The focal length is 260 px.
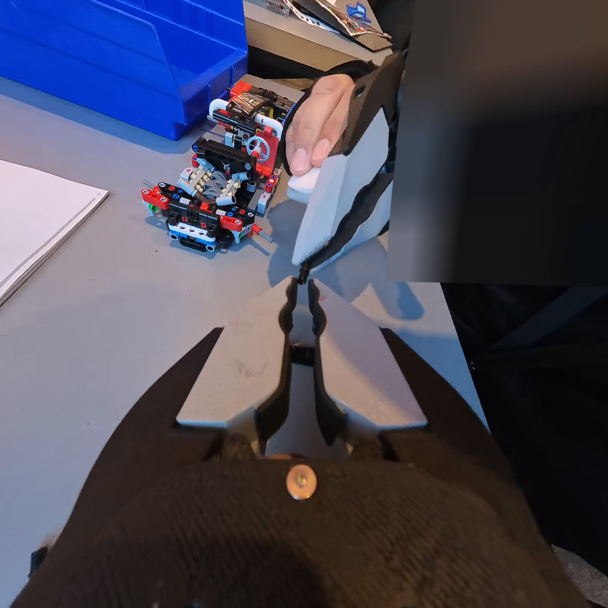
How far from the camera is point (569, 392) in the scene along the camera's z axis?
17.8cm

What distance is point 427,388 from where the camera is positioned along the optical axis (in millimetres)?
73

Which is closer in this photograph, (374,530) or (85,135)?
(374,530)

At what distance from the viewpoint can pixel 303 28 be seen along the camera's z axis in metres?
0.44

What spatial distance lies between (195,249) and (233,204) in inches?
2.07

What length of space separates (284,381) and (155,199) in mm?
214

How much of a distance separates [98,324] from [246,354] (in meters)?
0.15

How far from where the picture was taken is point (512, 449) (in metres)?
0.20

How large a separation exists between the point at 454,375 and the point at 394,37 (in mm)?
1073

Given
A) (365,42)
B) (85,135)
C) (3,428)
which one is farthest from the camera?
(365,42)

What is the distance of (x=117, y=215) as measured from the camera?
0.751 feet

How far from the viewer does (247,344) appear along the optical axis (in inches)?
3.48

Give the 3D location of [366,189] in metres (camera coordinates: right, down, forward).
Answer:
(0.042, -0.077, 0.172)

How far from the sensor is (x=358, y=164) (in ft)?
0.48

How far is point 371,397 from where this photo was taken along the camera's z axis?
0.231 feet

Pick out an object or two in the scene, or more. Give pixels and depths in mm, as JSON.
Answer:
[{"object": "solid blue bin", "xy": [125, 59], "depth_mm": 241}, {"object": "grey table", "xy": [98, 312], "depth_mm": 181}]

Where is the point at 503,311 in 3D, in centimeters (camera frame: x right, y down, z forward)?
(17.6, 0.7, 22.4)

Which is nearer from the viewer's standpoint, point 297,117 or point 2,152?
point 297,117
